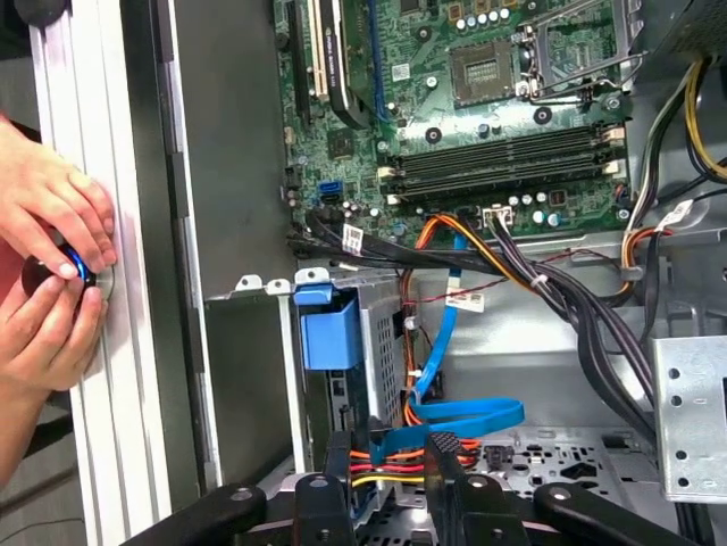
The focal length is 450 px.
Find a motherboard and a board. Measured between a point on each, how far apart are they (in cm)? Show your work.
Motherboard: at (423, 108), depth ≈ 33.2 cm
Board: at (423, 46), depth ≈ 33.0 cm
Offset across the image ≈ 4.6 cm
Depth offset = 33.2 - 33.0 = 0.2 cm
Total distance = sqrt(offset across the image^2 + depth offset^2) = sqrt(4.6^2 + 0.2^2) = 4.6 cm
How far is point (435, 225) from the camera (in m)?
0.30
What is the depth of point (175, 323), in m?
0.22
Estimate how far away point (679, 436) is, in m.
0.16
